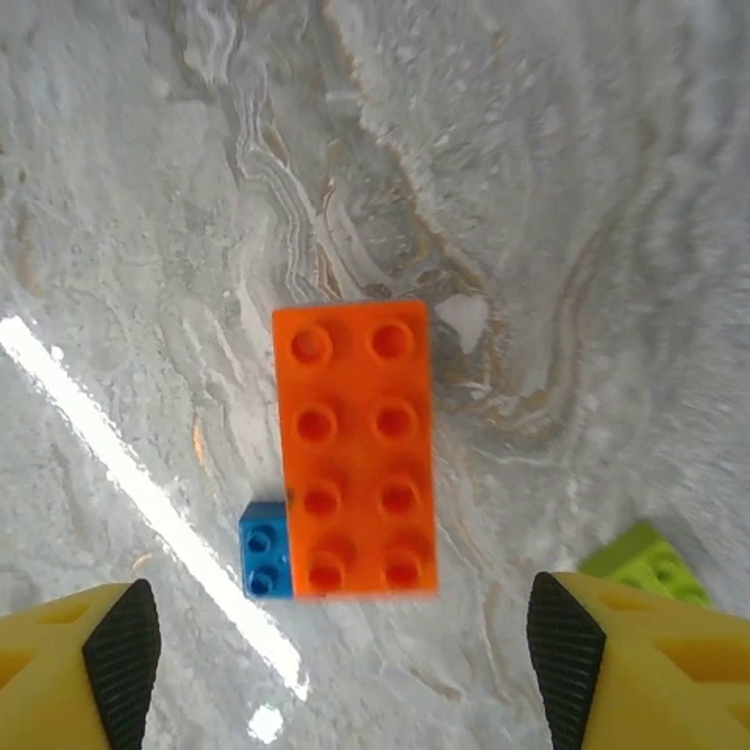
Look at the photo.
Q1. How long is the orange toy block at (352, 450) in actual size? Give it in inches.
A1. about 2.4 in

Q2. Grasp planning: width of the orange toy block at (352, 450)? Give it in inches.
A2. about 1.2 in

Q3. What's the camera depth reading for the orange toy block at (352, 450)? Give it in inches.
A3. about 5.0 in

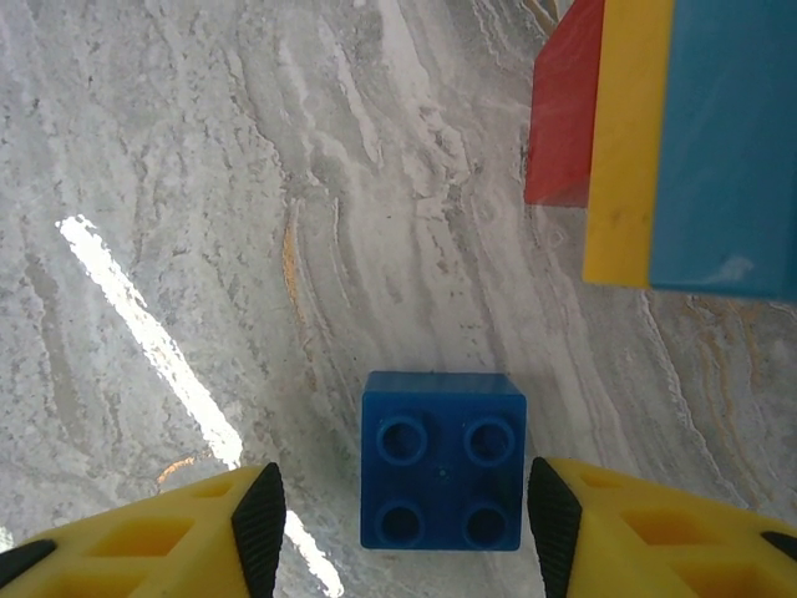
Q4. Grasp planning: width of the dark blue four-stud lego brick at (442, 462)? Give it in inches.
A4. about 1.2 in

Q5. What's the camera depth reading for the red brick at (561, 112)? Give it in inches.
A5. about 3.4 in

